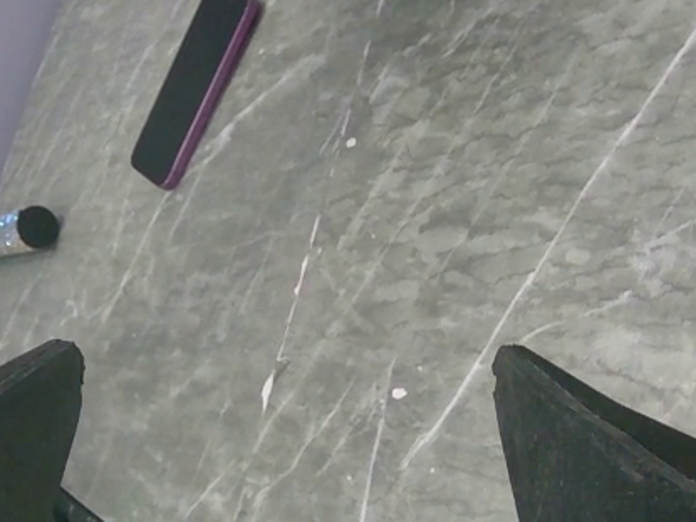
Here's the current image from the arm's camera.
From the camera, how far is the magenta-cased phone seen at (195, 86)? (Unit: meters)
0.507 meters
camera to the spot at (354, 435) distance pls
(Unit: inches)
13.3 inches
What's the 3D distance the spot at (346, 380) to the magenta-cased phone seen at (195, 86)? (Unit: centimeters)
26.1 centimeters
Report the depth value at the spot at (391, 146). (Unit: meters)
0.376 meters
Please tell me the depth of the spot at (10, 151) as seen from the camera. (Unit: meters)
0.752 meters
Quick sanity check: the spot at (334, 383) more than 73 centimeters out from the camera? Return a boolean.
False
